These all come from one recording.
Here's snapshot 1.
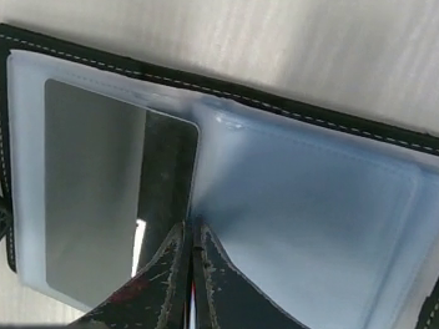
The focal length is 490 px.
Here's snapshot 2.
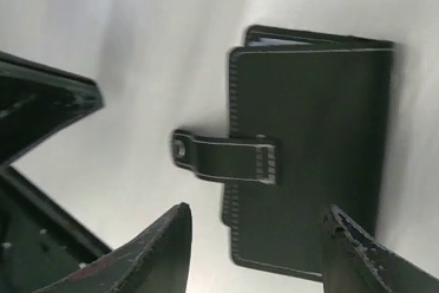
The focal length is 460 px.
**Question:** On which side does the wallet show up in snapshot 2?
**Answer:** right

